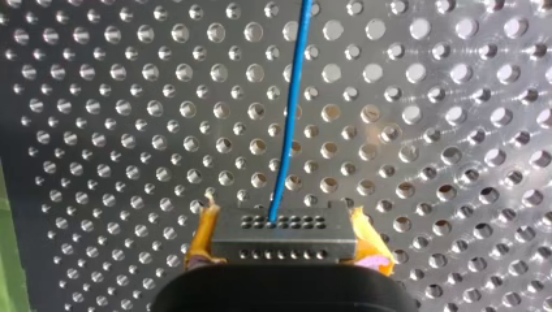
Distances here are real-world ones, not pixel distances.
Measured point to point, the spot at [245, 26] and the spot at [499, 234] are 17.0 centimetres apart.
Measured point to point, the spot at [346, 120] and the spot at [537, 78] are 8.7 centimetres apart.
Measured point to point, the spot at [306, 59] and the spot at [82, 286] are 22.5 centimetres apart.
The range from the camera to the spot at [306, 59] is 19.7 centimetres.
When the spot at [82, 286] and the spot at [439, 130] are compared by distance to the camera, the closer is the spot at [439, 130].
